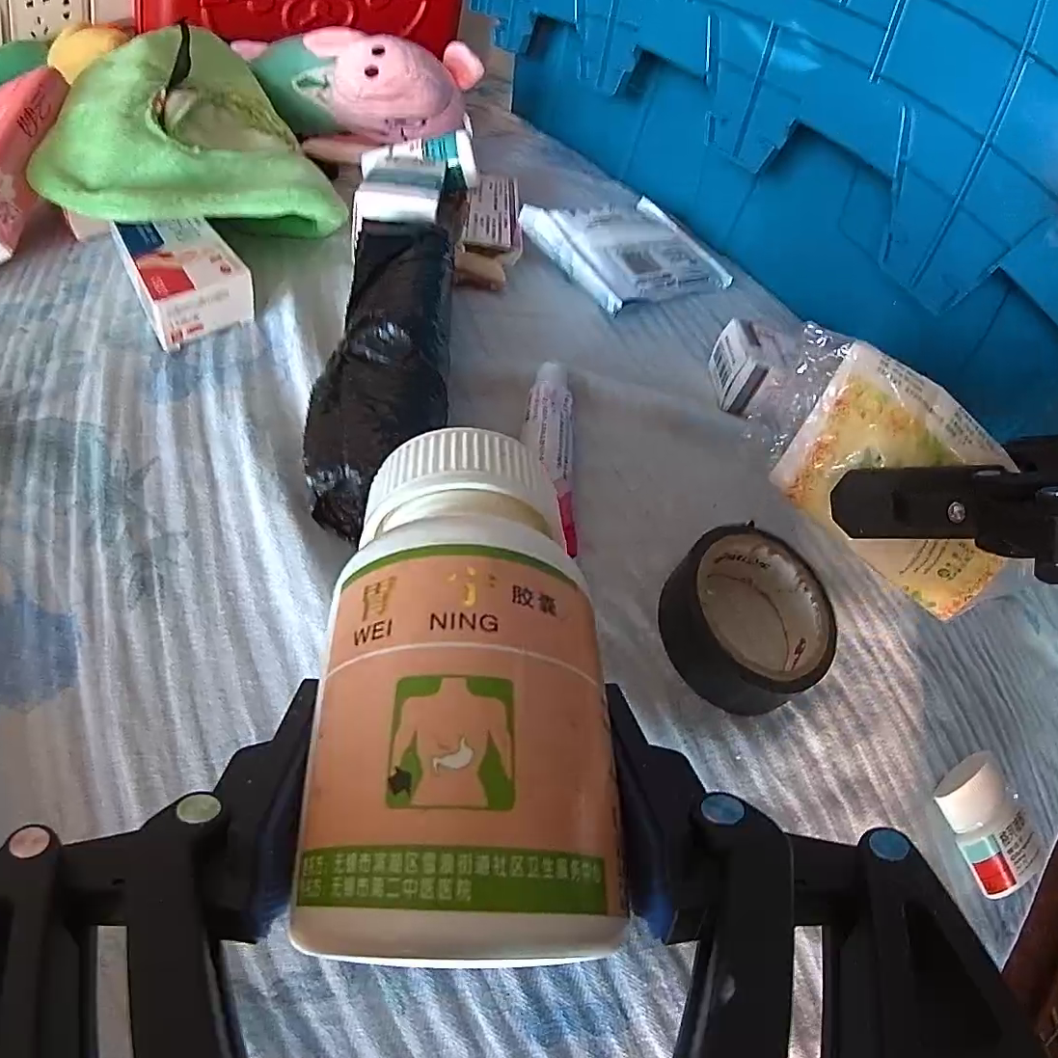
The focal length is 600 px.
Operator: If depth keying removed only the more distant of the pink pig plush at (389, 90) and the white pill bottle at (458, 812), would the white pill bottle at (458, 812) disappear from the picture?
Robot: no
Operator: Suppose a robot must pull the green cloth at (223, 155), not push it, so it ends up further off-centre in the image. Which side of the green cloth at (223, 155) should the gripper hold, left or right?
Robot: left
